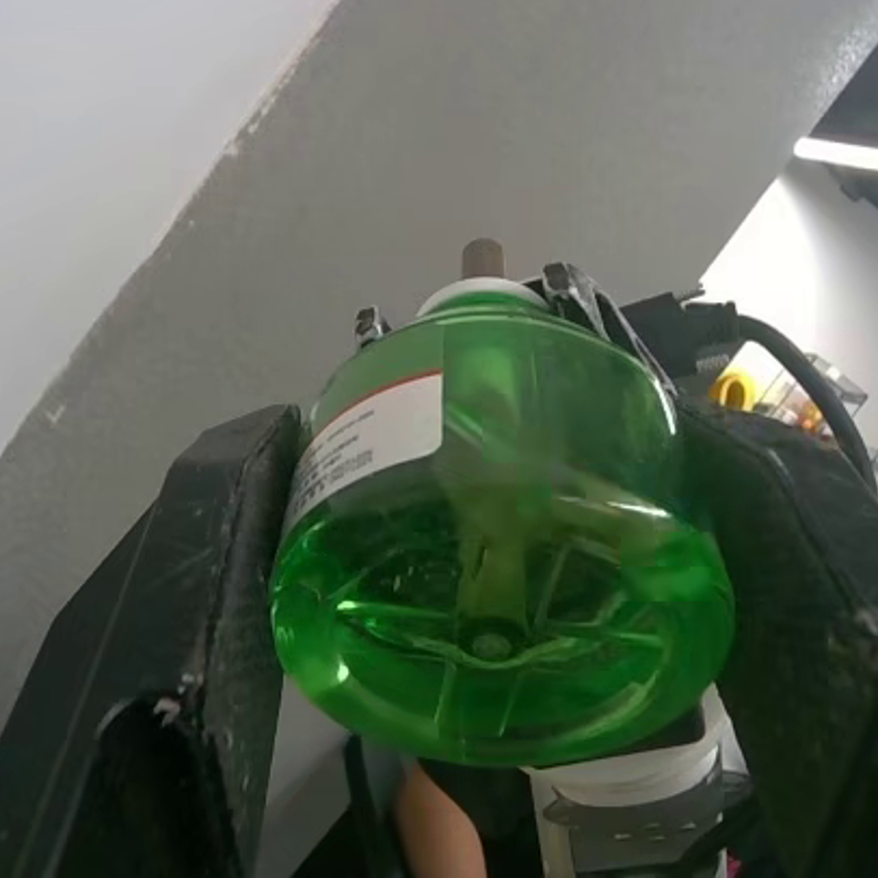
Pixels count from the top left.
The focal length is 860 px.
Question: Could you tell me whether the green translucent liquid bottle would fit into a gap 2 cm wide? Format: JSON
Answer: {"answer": false}

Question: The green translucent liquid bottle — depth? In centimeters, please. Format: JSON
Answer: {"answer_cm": 7.7}

